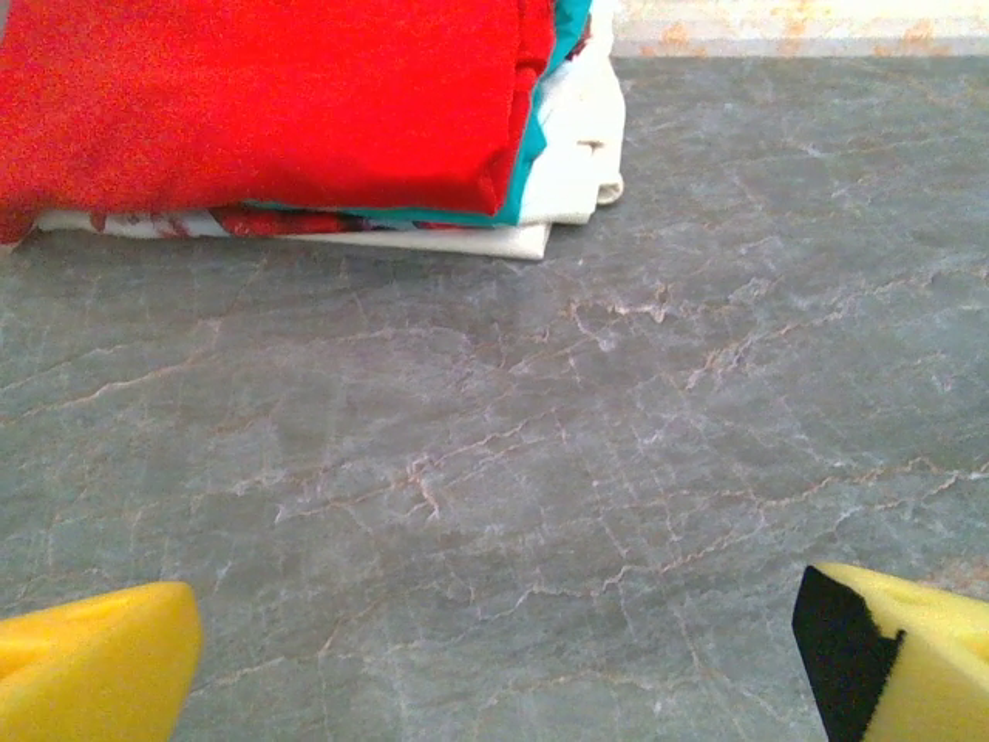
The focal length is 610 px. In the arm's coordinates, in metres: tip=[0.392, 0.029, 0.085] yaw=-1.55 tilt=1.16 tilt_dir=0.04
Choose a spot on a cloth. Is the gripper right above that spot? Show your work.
Cloth: pixel (142, 104)
Spot straight below the gripper: (508, 707)
Gap right in the image ≈ -0.145 m
Gap up in the image ≈ 0.209 m
Image right, in the arm's axes = (cos(yaw), sin(yaw)) = (cos(-1.55), sin(-1.55)) = (0.021, -1.000)
Image up, in the arm's axes = (-sin(yaw), cos(yaw)) = (1.000, 0.021)
Move = gap right * image right + gap up * image up = -0.145 * (0.021, -1.000) + 0.209 * (1.000, 0.021) = (0.206, 0.149) m
Target = tip + move = (0.392, 0.029) + (0.206, 0.149) = (0.598, 0.178) m
Length of the move = sqrt(0.206^2 + 0.149^2) = 0.254 m
Lined up (within 0.02 m)? 0.254 >= 0.02, so no
